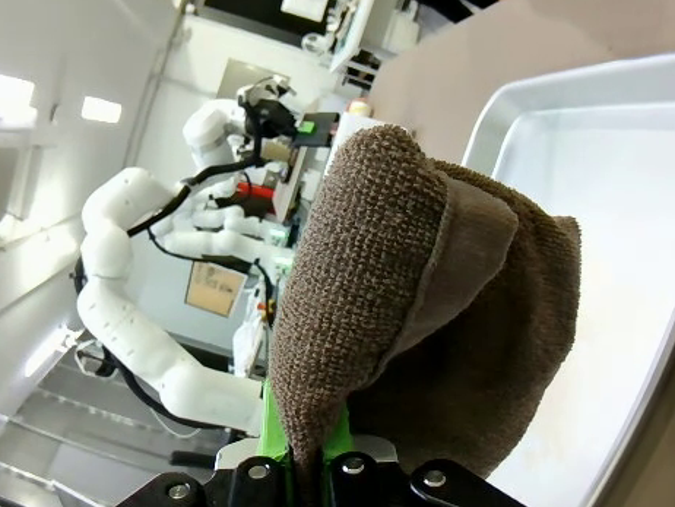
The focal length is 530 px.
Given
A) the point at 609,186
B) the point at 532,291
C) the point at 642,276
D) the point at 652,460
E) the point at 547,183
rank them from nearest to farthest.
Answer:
the point at 532,291 → the point at 652,460 → the point at 642,276 → the point at 609,186 → the point at 547,183

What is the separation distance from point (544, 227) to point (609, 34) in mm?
331

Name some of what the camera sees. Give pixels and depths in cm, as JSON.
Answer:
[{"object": "cloth", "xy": [430, 310], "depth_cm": 11.2}]

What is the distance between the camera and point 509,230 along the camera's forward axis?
11.4 cm

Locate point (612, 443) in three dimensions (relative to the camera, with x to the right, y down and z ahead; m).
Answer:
(0.152, 0.101, 0.252)

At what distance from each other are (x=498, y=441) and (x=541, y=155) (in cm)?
37.2

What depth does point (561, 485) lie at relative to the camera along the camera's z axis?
11.54 inches

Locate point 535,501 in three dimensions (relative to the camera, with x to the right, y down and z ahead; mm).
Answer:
(137, 164, 316)

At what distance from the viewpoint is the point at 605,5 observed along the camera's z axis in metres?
0.374

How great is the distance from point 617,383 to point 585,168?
0.573 feet

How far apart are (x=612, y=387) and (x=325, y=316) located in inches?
9.72

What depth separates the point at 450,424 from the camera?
5.51 inches

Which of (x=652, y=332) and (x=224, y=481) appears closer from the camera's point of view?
(x=224, y=481)

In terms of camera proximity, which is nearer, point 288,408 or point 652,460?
point 288,408

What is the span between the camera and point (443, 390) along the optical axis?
0.139m

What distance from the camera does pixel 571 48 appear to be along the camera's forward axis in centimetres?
43.5

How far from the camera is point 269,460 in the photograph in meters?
0.108

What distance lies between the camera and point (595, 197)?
35.2 centimetres
